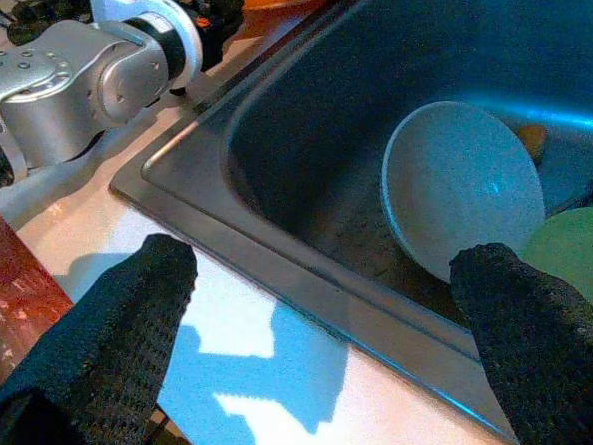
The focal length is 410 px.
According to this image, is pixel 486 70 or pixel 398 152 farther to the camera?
pixel 486 70

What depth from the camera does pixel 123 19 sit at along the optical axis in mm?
315

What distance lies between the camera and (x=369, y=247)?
38.2cm

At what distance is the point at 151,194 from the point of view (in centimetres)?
25.1

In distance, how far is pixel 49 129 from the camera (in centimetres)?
23.5

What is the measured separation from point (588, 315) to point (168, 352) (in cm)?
8.1

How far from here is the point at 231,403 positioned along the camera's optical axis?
15.4cm

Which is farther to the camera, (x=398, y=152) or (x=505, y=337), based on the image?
(x=398, y=152)

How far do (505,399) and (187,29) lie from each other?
31.7cm

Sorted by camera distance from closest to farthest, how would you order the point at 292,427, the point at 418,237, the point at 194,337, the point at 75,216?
the point at 292,427
the point at 194,337
the point at 75,216
the point at 418,237

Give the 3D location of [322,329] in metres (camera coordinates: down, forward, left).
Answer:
(0.043, 0.161, -0.010)

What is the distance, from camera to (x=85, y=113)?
25.1cm

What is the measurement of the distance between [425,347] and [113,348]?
11.2 cm

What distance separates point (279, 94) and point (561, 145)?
286 millimetres

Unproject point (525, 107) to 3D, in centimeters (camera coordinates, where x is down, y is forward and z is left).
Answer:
(-12.4, 42.6, -24.5)

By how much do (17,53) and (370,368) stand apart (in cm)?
26.3

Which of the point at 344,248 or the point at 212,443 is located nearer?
the point at 212,443

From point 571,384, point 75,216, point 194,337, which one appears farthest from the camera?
point 75,216

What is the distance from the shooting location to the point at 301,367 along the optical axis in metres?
0.15

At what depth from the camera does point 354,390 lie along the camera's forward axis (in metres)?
0.14

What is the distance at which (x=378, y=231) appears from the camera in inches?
15.36

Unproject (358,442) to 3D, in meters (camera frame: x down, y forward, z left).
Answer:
(0.073, 0.132, -0.020)

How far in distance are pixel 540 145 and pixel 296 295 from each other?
0.34 meters
